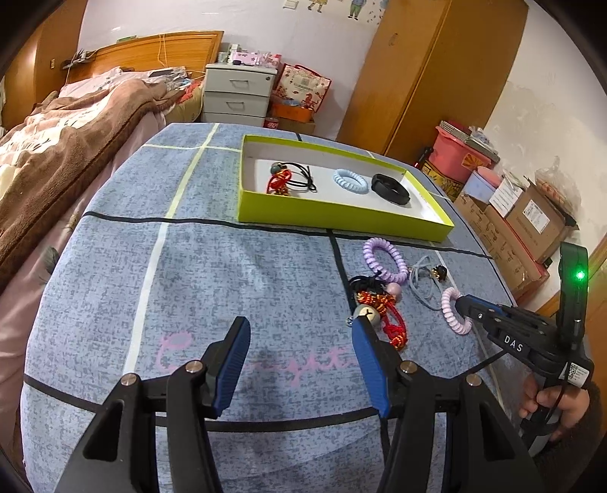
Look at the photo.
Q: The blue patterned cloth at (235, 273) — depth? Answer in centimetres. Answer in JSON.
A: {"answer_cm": 17.1}
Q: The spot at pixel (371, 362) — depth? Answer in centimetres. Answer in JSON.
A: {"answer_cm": 8.6}
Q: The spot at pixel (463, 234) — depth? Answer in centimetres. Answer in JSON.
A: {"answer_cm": 33.1}
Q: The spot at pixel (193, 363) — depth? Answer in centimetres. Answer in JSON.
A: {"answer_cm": 7.5}
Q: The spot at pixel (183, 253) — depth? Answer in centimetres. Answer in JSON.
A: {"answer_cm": 16.7}
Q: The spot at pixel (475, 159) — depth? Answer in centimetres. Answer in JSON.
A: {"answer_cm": 82.3}
